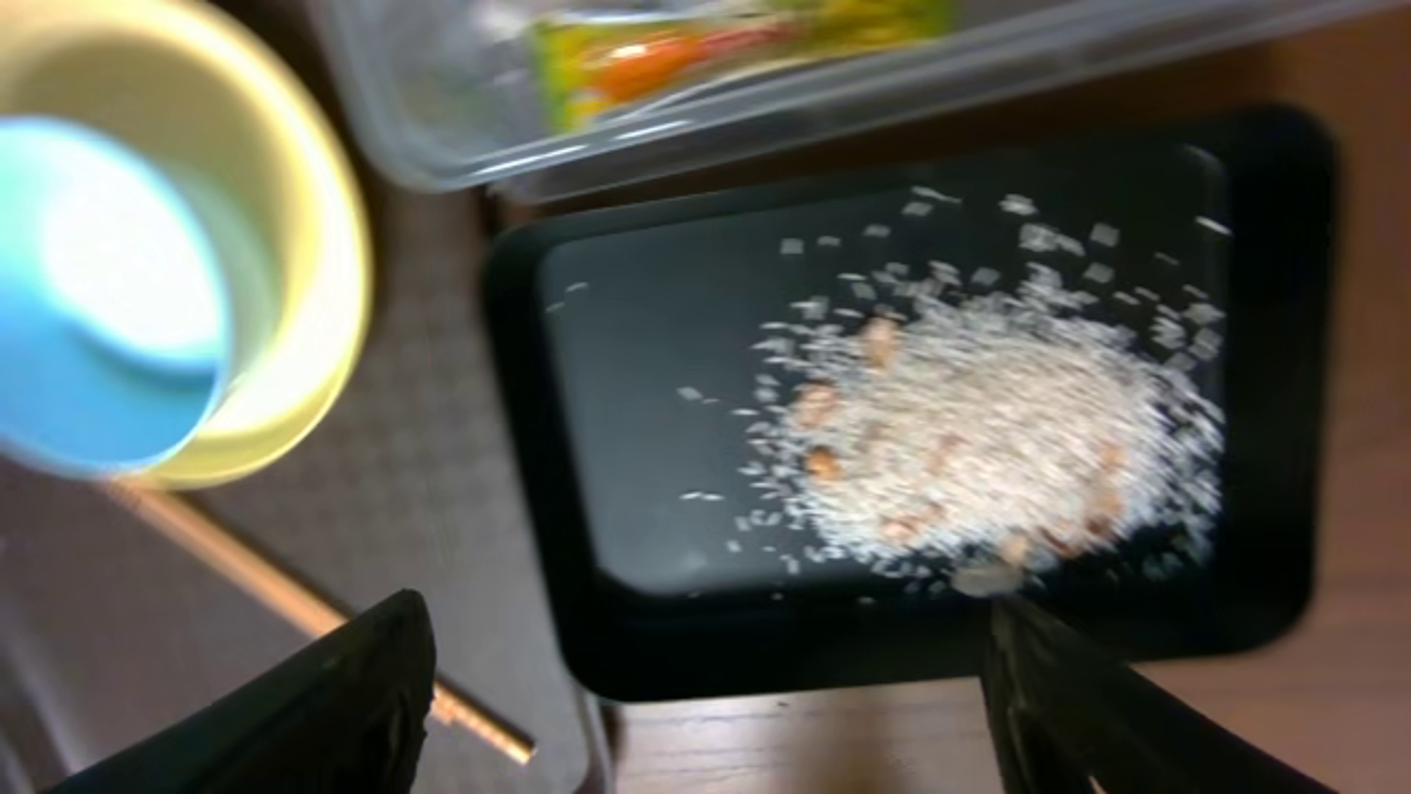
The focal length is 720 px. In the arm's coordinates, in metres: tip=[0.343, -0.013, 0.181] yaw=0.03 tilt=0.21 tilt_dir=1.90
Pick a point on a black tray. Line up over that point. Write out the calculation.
Black tray: at (688, 620)
Spot straight below the gripper: (731, 373)
Error right in the picture ≈ -0.017 m
Error up in the picture ≈ -0.111 m
Picture right, in the arm's axes = (cos(yaw), sin(yaw)) = (cos(0.03), sin(0.03)) = (1.000, 0.030)
Picture up, in the arm's axes = (-sin(yaw), cos(yaw)) = (-0.030, 1.000)
Move = error right · picture right + error up · picture up = -0.017 · (1.000, 0.030) + (-0.111) · (-0.030, 1.000) = (-0.014, -0.112) m
Goal = tip + move = (0.343, -0.013) + (-0.014, -0.112) = (0.329, -0.125) m
Distance to move = √((-0.014)² + (-0.112)²) = 0.113 m
Lined up before moving (within 0.02 m)? 0.113 ≥ 0.02, so no
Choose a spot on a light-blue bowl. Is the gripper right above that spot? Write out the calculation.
Light-blue bowl: at (115, 287)
Spot straight below the gripper: (731, 373)
Error right in the picture ≈ -0.250 m
Error up in the picture ≈ 0.031 m
Picture right, in the arm's axes = (cos(yaw), sin(yaw)) = (cos(0.03), sin(0.03)) = (1.000, 0.030)
Picture up, in the arm's axes = (-sin(yaw), cos(yaw)) = (-0.030, 1.000)
Move = error right · picture right + error up · picture up = -0.250 · (1.000, 0.030) + 0.031 · (-0.030, 1.000) = (-0.251, 0.024) m
Goal = tip + move = (0.343, -0.013) + (-0.251, 0.024) = (0.092, 0.011) m
Distance to move = √((-0.251)² + 0.024²) = 0.252 m
Lined up (within 0.02 m)? 0.252 ≥ 0.02, so no
